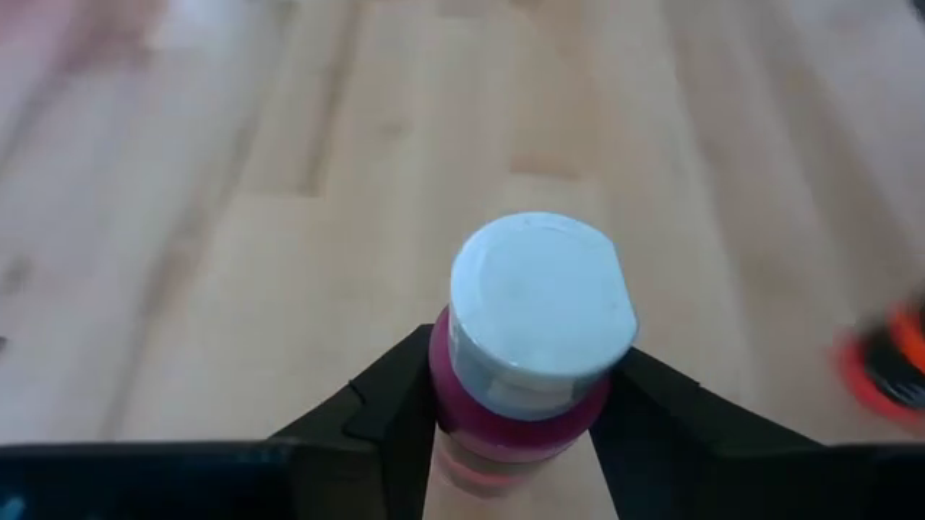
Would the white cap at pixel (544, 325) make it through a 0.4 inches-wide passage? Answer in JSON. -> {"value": false}
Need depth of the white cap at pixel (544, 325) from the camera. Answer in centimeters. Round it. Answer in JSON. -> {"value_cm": 6}
